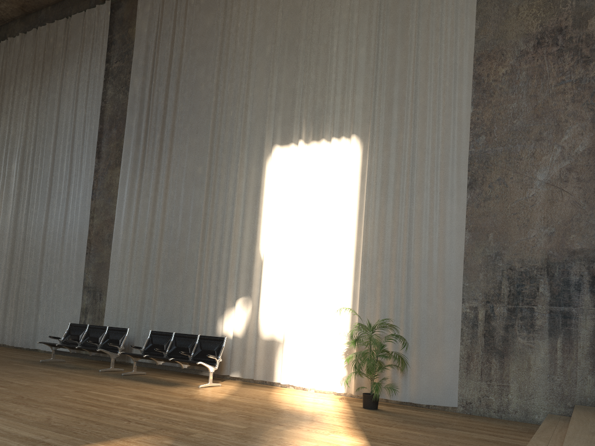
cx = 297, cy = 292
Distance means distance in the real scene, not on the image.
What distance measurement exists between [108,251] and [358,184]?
631cm

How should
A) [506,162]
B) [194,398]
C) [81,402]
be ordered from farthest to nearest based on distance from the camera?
[506,162] > [194,398] > [81,402]

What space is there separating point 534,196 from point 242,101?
18.9 feet

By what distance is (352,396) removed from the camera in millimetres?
8470

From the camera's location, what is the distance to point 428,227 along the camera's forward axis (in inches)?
313

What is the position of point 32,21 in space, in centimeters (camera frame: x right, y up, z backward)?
(-745, 760, -1434)

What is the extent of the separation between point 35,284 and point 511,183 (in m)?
11.2

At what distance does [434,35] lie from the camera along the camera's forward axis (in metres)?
8.20

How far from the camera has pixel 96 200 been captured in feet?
40.0

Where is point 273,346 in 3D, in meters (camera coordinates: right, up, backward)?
(-0.43, -0.98, -9.11)

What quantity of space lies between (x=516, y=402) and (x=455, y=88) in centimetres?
484

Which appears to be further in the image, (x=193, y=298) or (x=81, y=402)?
(x=193, y=298)

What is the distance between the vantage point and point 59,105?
42.8 ft

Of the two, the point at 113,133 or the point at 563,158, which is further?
the point at 113,133

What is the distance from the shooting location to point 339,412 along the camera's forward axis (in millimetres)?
6857

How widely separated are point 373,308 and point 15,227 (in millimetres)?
10294

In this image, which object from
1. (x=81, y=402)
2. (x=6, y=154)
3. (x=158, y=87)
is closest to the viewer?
(x=81, y=402)

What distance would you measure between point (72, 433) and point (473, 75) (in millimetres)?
7495

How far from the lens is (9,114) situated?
1411 cm

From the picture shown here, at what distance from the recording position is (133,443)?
14.2 ft

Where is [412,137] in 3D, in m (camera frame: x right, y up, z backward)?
(1.85, 2.47, -8.19)

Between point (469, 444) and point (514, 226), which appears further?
point (514, 226)

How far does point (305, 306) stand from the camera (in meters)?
8.89
